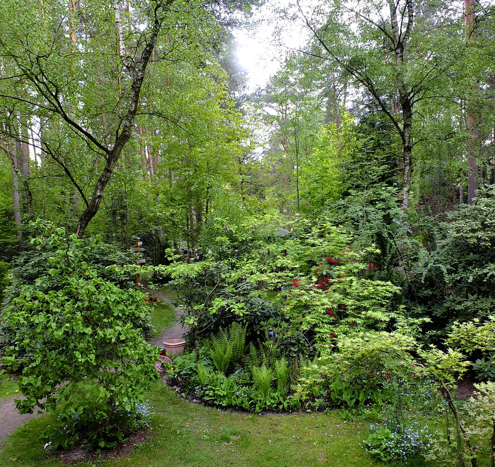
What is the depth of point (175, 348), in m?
4.984
